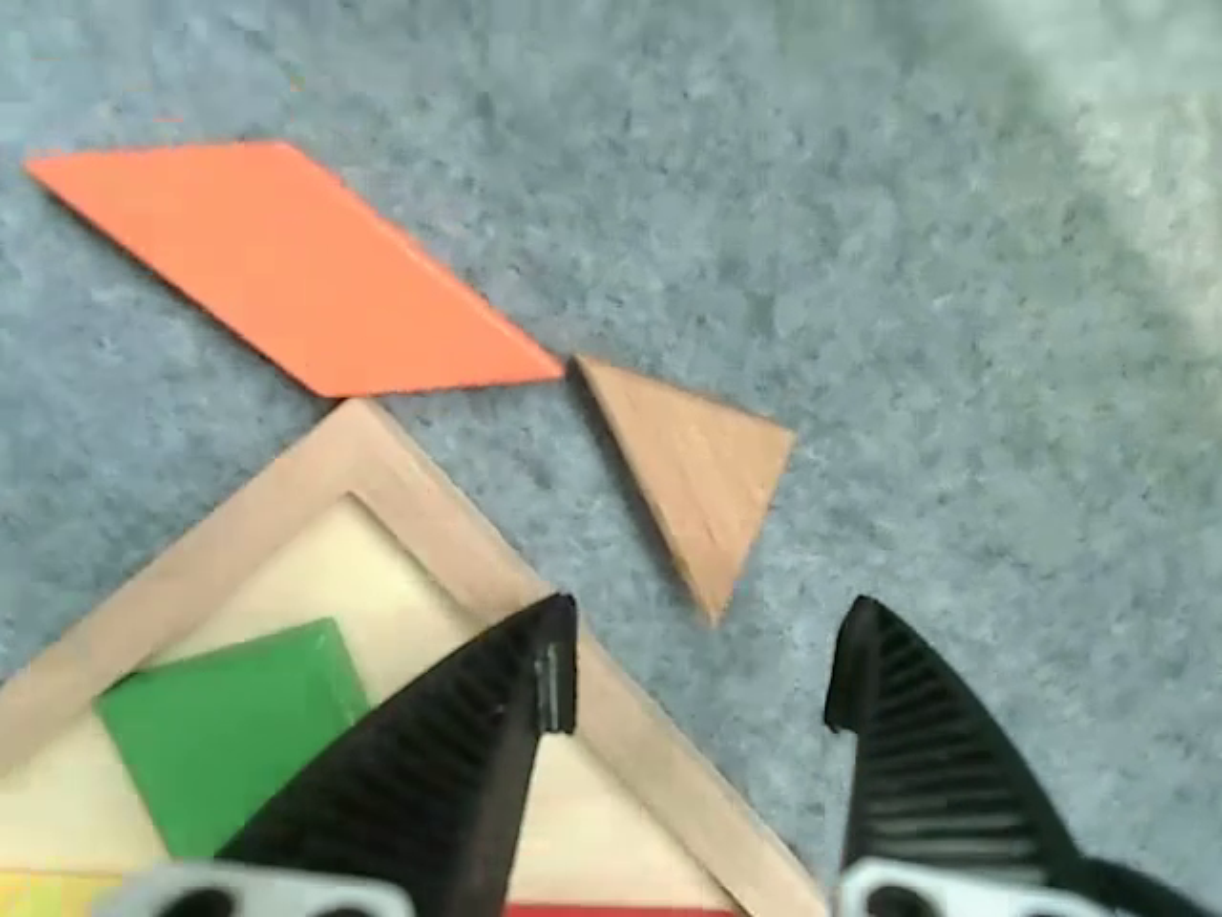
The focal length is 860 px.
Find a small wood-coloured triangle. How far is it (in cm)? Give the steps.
Location: (697, 469)
Endpoints: (640, 491), (775, 424)
Apparent size = √((775 - 640)² + (491 - 424)²) = 151 px
Real size ≈ 2.4 cm
Depth = focal length × real size / apparent size = 860 × 2.4 / 151 = 13.7 cm
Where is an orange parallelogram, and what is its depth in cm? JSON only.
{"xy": [289, 258], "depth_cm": 11.9}
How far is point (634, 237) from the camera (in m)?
0.131
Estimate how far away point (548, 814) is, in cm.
14.8
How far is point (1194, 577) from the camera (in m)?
0.153
